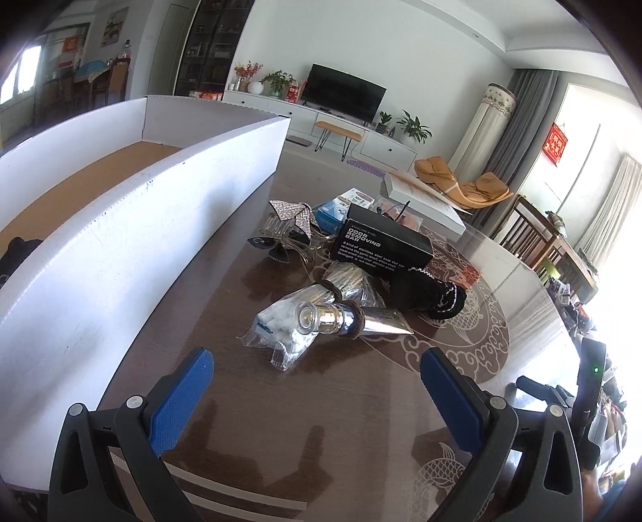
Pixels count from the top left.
From the camera's point of view, how much farther is the spot at pixel x=239, y=321 than the spot at pixel x=467, y=420? Report lengths in centimetres. Round it. Reply in plain English.
Answer: The depth offset of the spot at pixel x=239, y=321 relative to the spot at pixel x=467, y=420 is 12 cm.
Along the viewing direction, how far away is the spot at pixel x=110, y=341? Report lengths in centimetres. Round it. Reply in plain English.
Answer: From the look of it, the spot at pixel x=110, y=341 is 11 cm from the camera.
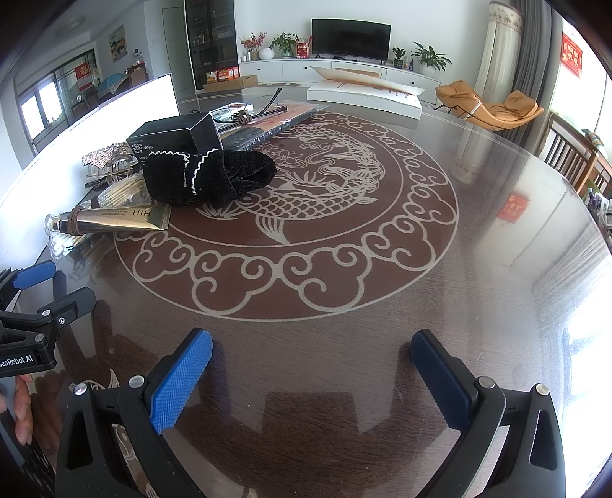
From the camera's point of view, how much farther is the spot at pixel x=259, y=204 than the spot at pixel x=187, y=166? Report lengths in centimetres. Round it. Reply in plain English.
Answer: The depth offset of the spot at pixel x=259, y=204 relative to the spot at pixel x=187, y=166 is 4 cm.
Along the viewing direction, how far away is the spot at pixel x=206, y=190? Report lengths in centimetres. Round it. Reply in plain English.
Answer: From the look of it, the spot at pixel x=206, y=190 is 15 cm from the camera.
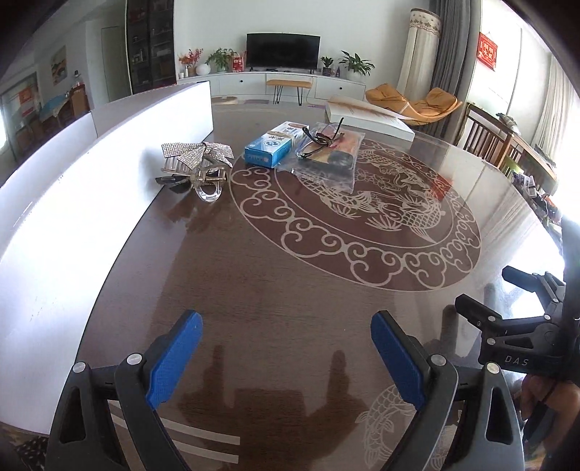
From the camera's point of view, how much farther is the spot at pixel x=222, y=74 than the spot at pixel x=317, y=155? Report lengths in centimetres. Round it. Reply in plain English.
Answer: The depth offset of the spot at pixel x=222, y=74 relative to the spot at pixel x=317, y=155 is 175 cm.
Along the viewing direction, how far away is the spot at pixel x=122, y=376? Report lengths in centimetres. Round it. Reply in plain English.
Answer: From the look of it, the spot at pixel x=122, y=376 is 5 cm from the camera.
